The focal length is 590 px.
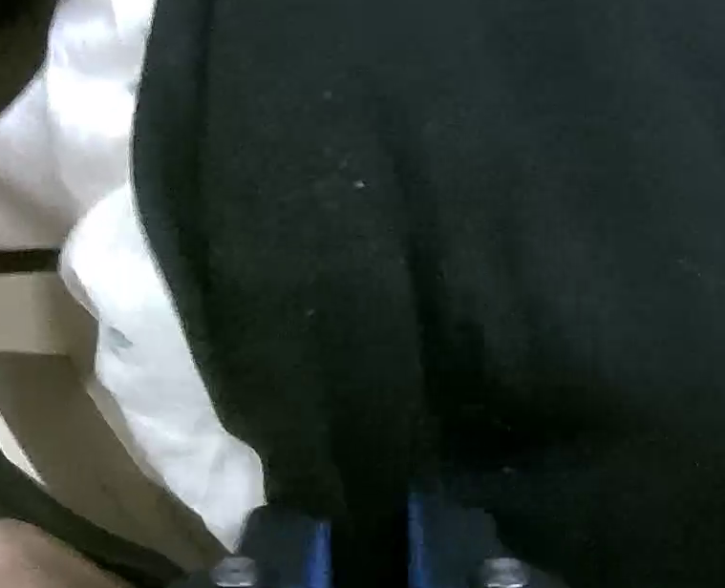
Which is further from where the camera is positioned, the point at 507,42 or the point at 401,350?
the point at 507,42

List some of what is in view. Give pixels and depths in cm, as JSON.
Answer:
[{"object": "white bed", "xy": [95, 80], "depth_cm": 14.9}, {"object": "bed sheet", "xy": [95, 147], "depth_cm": 14.7}, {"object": "long cloth pants", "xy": [553, 128], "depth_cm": 13.7}]

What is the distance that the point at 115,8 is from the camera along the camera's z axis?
152mm

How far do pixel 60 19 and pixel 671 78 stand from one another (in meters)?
0.191

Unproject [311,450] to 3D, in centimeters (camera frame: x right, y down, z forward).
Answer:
(-1.0, 3.0, 11.0)

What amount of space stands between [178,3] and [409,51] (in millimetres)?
59

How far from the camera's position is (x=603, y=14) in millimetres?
147

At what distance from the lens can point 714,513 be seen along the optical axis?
0.126m

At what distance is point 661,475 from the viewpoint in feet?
0.415

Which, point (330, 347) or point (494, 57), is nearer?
point (330, 347)

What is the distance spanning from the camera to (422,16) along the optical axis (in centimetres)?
13.6

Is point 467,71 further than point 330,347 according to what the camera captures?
Yes

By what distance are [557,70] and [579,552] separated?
0.397 feet

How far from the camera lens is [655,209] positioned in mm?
136

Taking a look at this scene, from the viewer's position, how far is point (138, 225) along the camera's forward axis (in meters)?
0.131

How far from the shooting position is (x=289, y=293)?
116mm

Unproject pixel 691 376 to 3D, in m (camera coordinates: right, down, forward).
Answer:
(0.081, 0.020, 0.128)

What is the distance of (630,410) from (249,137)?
0.351 feet
